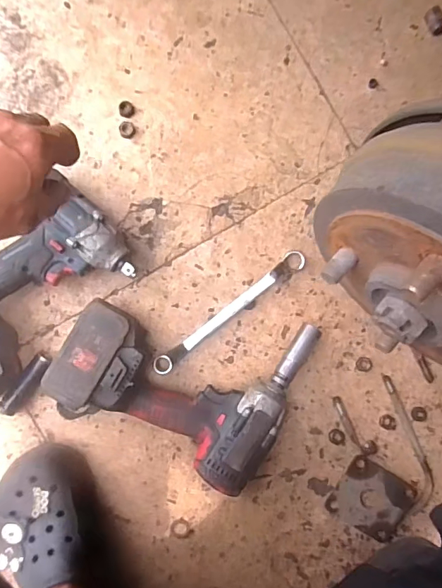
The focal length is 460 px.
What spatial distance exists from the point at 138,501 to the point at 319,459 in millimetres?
221

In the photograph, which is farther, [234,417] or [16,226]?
[234,417]

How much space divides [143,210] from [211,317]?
0.150 m

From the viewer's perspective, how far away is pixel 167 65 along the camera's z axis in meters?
0.578

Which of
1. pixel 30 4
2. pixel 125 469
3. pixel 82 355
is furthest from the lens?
pixel 30 4

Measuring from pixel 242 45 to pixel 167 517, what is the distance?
0.573 m

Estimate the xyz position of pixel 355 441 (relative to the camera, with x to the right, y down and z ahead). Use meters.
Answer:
(0.162, 0.179, 0.538)

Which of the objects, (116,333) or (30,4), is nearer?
(116,333)

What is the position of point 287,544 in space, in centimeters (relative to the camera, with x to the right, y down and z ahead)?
(8.0, 30.1, 52.3)

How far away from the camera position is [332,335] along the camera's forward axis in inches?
21.91

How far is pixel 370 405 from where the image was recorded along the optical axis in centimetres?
54.8

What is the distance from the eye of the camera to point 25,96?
56.0 centimetres

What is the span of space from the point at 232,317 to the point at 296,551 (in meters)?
0.292

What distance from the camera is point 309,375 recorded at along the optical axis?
54.8 centimetres

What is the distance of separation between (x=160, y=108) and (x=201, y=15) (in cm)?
12.3

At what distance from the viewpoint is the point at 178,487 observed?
523mm

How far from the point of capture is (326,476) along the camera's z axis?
0.535m

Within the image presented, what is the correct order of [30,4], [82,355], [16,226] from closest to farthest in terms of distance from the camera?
[16,226], [82,355], [30,4]

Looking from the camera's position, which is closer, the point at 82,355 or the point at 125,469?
the point at 82,355

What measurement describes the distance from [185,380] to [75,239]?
0.200 m

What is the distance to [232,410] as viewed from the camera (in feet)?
1.616

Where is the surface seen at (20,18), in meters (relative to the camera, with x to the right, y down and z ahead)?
(-0.234, -0.317, 0.570)

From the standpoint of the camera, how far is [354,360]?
55.2 centimetres
